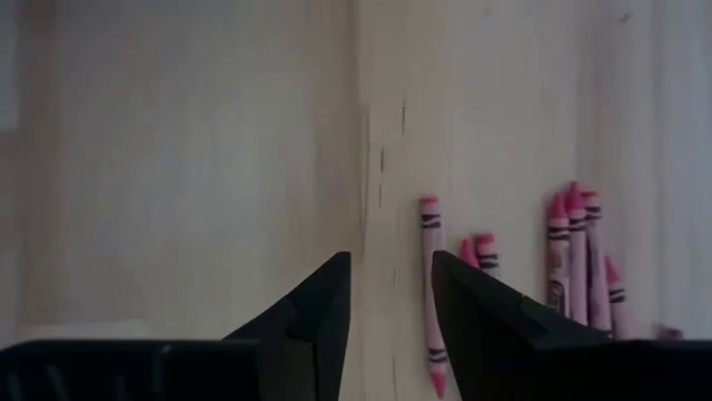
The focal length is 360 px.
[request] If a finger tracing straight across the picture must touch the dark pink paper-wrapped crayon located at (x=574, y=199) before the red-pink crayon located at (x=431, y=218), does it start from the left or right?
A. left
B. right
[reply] B. right
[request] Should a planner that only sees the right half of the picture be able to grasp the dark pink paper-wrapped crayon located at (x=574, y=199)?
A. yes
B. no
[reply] A. yes
